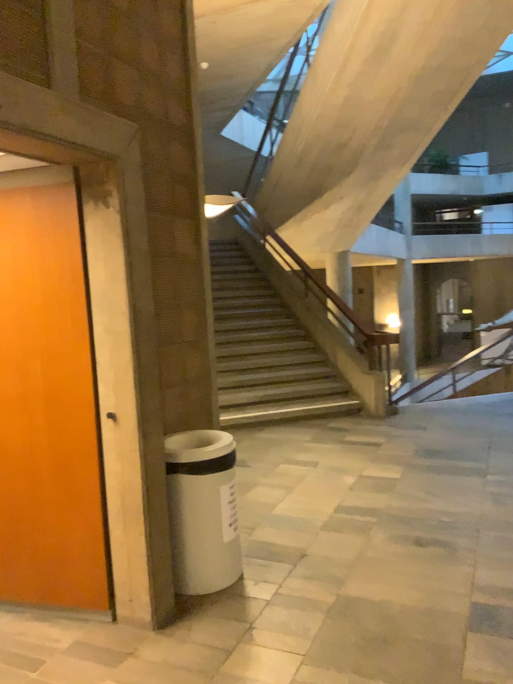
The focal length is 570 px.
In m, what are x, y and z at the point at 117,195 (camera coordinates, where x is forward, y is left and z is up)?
(2.44, 0.59, 0.59)

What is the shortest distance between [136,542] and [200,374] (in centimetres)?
128

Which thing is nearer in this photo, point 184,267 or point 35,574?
point 35,574

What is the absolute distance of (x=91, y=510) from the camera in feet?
8.66

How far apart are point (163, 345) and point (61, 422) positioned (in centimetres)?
104

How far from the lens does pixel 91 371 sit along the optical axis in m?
2.56

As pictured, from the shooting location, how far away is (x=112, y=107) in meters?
2.90

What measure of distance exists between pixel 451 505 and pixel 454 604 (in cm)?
117

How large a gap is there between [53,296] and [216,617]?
165 cm

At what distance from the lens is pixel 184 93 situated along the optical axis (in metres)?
3.51

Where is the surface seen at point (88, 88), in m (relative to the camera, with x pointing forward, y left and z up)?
(2.72, 0.80, 1.17)

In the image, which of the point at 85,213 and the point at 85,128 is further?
the point at 85,213

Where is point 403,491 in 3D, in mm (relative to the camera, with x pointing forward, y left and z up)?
(4012, -1039, -1102)

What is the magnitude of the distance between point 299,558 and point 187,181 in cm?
232

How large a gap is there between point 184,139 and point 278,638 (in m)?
2.79

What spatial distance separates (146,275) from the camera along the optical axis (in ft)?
8.46

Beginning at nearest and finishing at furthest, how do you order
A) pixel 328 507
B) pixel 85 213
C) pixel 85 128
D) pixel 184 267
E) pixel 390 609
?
pixel 85 128
pixel 85 213
pixel 390 609
pixel 184 267
pixel 328 507

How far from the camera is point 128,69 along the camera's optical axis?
9.97 ft

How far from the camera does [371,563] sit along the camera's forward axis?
9.95ft

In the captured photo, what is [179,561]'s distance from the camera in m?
2.86

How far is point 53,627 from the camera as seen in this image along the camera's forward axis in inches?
104

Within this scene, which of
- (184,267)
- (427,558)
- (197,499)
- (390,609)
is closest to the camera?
(390,609)

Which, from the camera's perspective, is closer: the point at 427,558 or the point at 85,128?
the point at 85,128
